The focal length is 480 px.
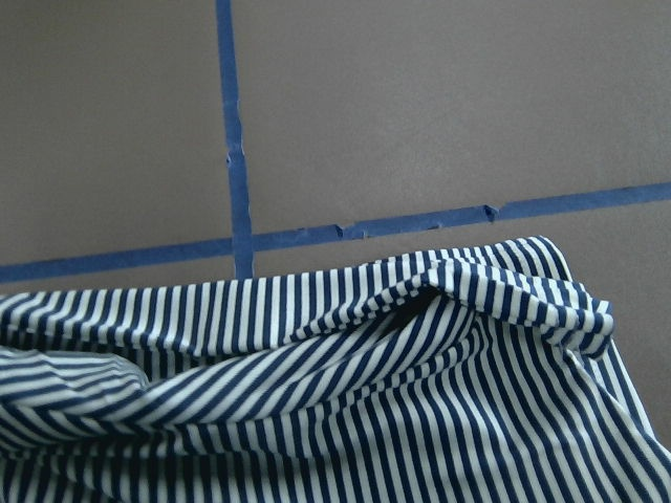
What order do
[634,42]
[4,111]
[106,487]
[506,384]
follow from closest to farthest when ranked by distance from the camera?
[106,487]
[506,384]
[4,111]
[634,42]

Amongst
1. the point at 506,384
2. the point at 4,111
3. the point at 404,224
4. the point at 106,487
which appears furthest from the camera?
the point at 4,111

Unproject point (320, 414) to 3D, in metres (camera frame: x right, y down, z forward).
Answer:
(-0.007, 0.067, 0.198)

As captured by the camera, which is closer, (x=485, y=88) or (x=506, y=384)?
(x=506, y=384)

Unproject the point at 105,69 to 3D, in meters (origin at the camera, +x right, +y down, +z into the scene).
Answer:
(-0.139, -0.108, 0.291)

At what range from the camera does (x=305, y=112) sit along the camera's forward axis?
278mm

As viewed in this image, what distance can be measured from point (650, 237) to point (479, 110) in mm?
112

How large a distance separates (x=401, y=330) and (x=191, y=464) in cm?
9.9

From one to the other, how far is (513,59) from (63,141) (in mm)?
268

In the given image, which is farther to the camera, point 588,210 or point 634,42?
point 634,42

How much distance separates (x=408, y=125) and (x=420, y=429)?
0.536 feet

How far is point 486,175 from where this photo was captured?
260mm

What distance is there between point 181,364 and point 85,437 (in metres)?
0.044

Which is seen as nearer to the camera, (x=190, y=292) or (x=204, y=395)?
(x=204, y=395)

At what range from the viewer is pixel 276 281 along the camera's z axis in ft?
0.739

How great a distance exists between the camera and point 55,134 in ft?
0.883

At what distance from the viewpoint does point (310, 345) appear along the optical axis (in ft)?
0.679

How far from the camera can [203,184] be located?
0.255 m

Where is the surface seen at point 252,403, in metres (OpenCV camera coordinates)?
(-0.035, 0.063, 0.199)

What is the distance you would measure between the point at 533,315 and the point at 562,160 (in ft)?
0.346

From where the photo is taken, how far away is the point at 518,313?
0.205 meters

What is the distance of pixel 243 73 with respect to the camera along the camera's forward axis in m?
0.291

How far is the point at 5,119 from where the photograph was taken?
0.898 feet
